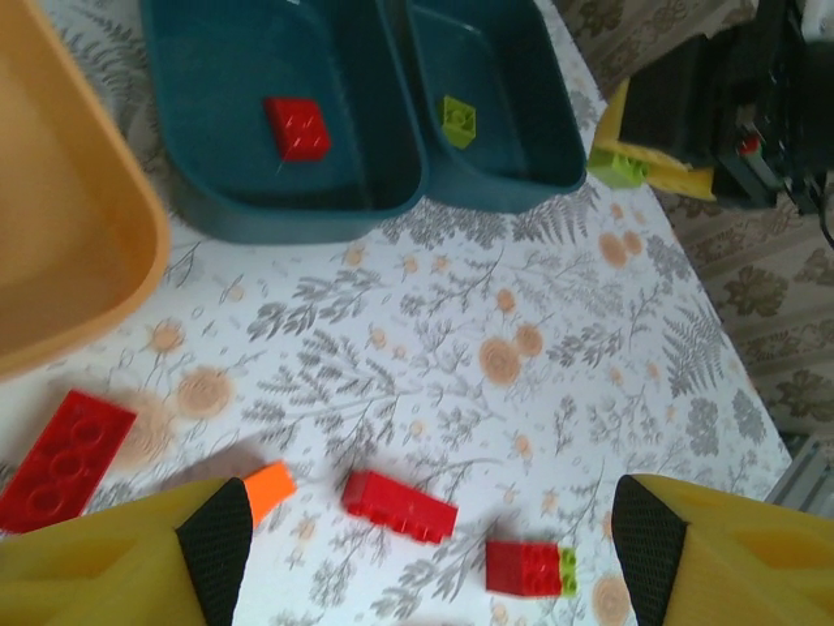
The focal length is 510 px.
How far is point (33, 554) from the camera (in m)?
0.065
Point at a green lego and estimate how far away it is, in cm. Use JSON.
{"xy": [618, 172], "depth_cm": 29.1}
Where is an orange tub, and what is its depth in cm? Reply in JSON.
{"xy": [82, 215], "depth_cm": 28.2}
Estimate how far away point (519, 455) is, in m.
0.387
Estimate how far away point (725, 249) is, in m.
0.639
